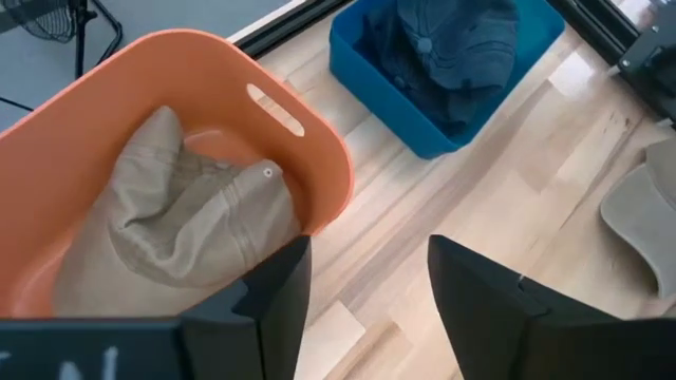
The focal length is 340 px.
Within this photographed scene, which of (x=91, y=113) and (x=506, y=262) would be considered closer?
(x=91, y=113)

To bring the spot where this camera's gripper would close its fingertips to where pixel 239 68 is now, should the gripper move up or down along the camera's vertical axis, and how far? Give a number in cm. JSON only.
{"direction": "up", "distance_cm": 11.7}

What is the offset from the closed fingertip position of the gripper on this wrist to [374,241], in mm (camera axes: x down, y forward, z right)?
(32, 255, 26)

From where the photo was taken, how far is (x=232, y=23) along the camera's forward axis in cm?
131.4

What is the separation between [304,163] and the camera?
31.4cm

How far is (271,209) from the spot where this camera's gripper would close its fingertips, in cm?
19.8

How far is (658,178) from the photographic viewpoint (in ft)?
1.484

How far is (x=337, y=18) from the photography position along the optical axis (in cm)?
34.3

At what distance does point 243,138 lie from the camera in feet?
1.134

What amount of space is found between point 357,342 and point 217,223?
0.180 meters

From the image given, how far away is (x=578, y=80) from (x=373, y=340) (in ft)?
1.530

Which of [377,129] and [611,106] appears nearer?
[377,129]

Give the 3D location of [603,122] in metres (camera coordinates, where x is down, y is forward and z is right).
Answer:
(-0.101, 0.482, 0.374)

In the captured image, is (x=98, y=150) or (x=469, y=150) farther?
(x=469, y=150)

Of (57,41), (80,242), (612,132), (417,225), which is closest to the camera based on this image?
(80,242)

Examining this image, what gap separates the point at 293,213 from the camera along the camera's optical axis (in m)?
0.314

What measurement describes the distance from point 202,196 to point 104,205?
7.1cm

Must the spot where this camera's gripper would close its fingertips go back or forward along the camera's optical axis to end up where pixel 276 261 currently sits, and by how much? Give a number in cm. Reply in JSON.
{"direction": "back", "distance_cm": 2.5}

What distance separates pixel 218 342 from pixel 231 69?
0.865 feet

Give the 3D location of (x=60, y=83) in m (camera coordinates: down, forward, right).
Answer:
(-0.352, 1.085, -0.899)

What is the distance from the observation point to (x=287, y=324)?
7.6cm

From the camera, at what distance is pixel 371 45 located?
402mm

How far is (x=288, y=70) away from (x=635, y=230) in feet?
1.563

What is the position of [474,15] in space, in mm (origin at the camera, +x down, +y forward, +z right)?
(-192, 365, 144)

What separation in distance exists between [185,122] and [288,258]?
0.912ft

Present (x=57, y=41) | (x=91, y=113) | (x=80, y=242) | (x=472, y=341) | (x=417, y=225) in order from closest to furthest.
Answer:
(x=472, y=341) → (x=91, y=113) → (x=80, y=242) → (x=417, y=225) → (x=57, y=41)

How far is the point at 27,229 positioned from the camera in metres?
0.248
